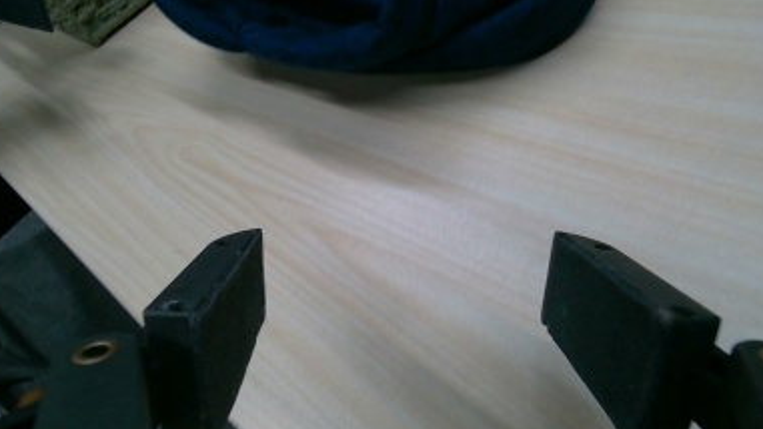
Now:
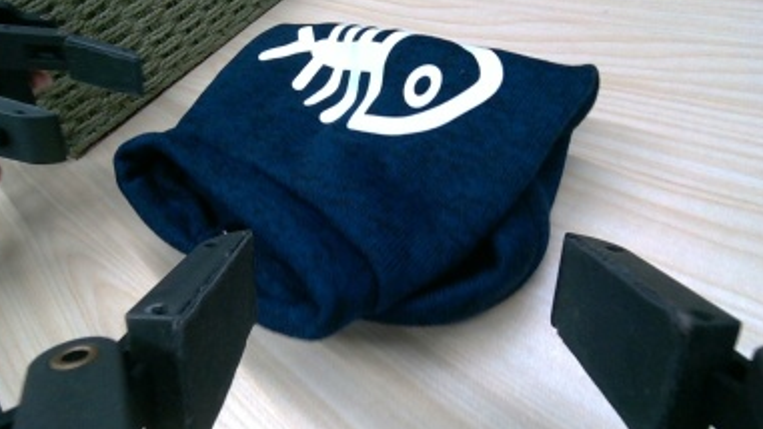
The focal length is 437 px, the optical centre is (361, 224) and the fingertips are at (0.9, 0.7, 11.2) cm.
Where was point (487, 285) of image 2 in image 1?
[541, 1]
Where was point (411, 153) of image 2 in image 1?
out of view
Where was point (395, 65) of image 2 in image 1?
out of view
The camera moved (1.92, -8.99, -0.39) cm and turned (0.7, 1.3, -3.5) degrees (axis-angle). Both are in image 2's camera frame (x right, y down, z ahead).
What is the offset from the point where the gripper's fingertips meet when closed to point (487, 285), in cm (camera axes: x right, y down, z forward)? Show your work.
Same point in image 1: (541, 1)
Lens distortion: small
With the camera's turn undone = (541, 1) rotated by (-0.7, -1.3, 3.5) degrees = (541, 21)
Shift in y = 21 - 285 = -264 px
Pixels from centre = 21 - 224 = -203 px
Depth = (focal length × move down - pixels from centre × move ahead) / shift = (437 × (-8.99) - (-203) × (-0.39)) / (-264) = (-3928.63 - 79.17) / (-264) = -4007.8 / (-264) = 15.2 cm
Right of the camera = (x - centre x) × depth / focal length = (487 - 361) × 15.2 / 437 = 4.4 cm
Down from the camera = (y - centre y) × depth / focal length = (285 - 224) × 15.2 / 437 = 2.1 cm
Offset = (right, down, depth) - fingertips = (4.4, 2.1, 15.2) - (0.9, 0.7, 11.2) = (3.5, 1.4, 4.0) cm
Would closing now pinch that exact spot? no
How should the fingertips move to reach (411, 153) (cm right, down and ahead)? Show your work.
Same point in image 1: out of view, so can't triangulate
Estimated depth ≈ 19.0 cm
Right of the camera = (x - centre x) × depth / focal length = (411 - 361) × 19.0 / 437 = 2.2 cm
Down from the camera = (y - centre y) × depth / focal length = (153 - 224) × 19.0 / 437 = -3.1 cm
Offset = (right, down, depth) - fingertips = (2.2, -3.1, 19.0) - (0.9, 0.7, 11.2) = (1.3, -3.8, 7.8) cm
Would closing now pinch that exact spot? no
